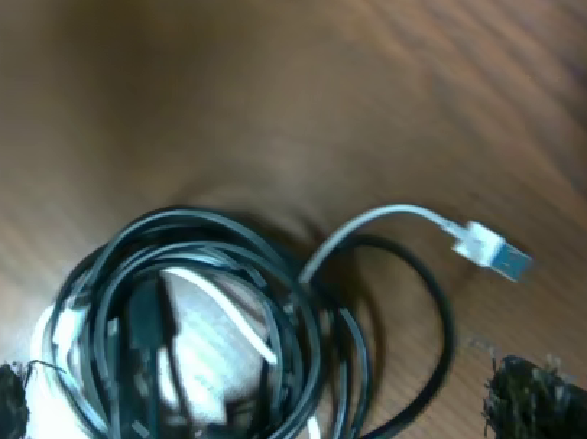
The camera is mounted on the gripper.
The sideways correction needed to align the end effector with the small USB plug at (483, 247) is 9.6 centimetres right.
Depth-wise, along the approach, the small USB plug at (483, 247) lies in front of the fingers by 9.9 centimetres.
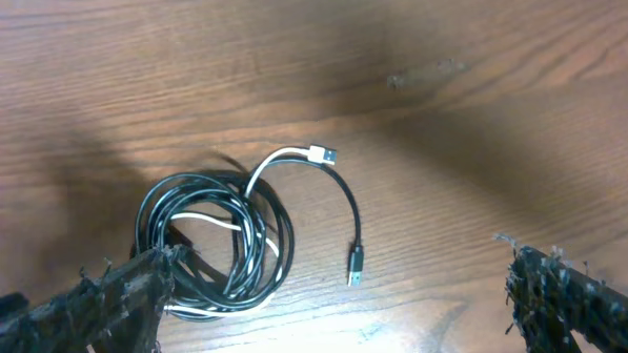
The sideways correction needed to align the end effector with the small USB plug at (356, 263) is 1.9 centimetres right.
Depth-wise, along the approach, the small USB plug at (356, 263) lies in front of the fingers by 17.3 centimetres.
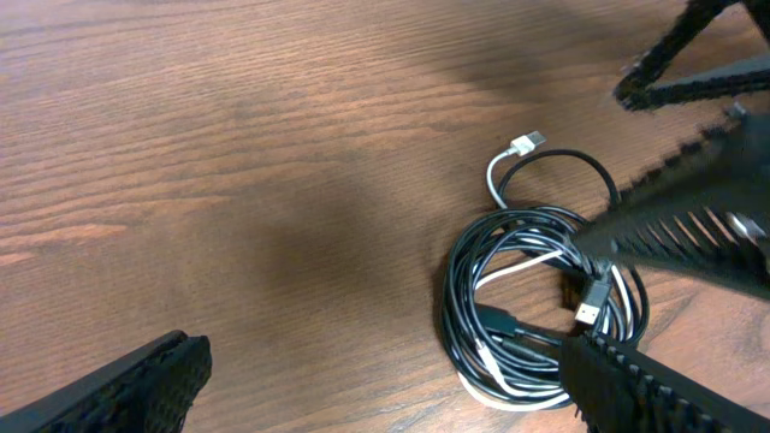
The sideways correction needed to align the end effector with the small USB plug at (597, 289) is 13.6 centimetres right.
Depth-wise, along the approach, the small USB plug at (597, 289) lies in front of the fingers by 13.6 centimetres.
